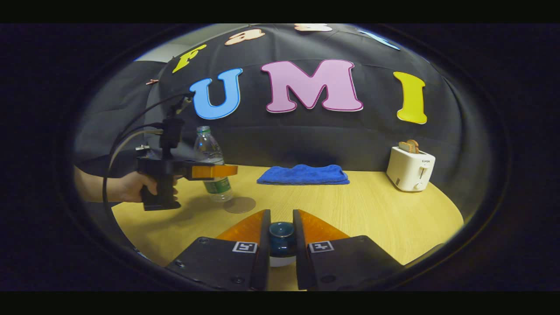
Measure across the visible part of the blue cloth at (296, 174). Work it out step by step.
True span ≈ 35.6 cm
Edge pixels: (262, 174), (346, 174)
Apparent span = 346 - 262 = 84 px
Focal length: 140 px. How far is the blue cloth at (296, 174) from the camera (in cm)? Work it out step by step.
Distance = focal length * true span / apparent span = 140 * 35.6 / 84 = 59.3 cm
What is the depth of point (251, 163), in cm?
72.8
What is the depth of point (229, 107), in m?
0.58
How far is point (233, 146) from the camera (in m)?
0.69
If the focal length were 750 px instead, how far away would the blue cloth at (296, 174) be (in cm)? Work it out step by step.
Distance = focal length * true span / apparent span = 750 * 35.6 / 84 = 317.9 cm
